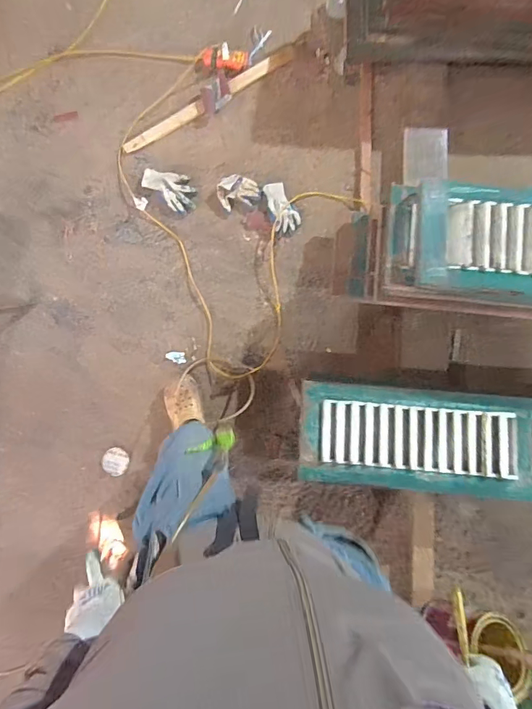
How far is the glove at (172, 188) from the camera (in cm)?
142.5
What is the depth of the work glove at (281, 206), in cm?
140.7
